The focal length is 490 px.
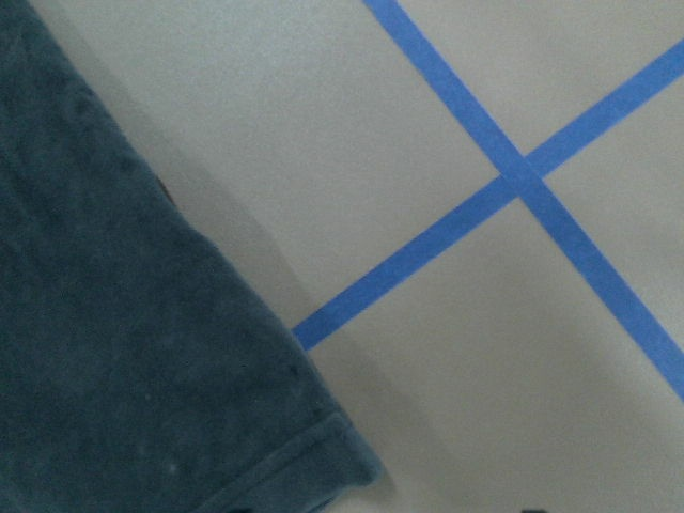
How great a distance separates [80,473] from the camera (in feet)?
0.595

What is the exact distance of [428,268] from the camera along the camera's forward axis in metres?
0.177

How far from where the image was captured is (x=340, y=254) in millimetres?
182

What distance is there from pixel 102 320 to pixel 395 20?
15.9 centimetres

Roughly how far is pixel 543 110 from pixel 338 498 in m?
0.156

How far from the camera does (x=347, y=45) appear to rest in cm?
19.0

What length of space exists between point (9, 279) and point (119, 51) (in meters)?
0.101

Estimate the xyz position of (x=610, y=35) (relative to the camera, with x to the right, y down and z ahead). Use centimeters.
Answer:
(9.7, -7.9, 17.8)

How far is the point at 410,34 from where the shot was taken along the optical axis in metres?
0.188

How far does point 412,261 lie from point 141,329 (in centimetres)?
10.3

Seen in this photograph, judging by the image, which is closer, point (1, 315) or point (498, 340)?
point (498, 340)

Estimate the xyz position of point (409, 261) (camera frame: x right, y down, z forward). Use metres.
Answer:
(0.024, 0.002, 0.178)

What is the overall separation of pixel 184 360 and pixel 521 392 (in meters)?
0.119

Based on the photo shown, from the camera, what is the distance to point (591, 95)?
177 mm

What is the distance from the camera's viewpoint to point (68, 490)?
0.594 ft

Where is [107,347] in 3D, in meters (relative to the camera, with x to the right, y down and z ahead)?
(-0.088, 0.035, 0.184)

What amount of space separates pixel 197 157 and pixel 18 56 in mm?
88

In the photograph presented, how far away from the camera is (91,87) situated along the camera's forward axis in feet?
0.661

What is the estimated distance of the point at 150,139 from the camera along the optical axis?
0.643 feet
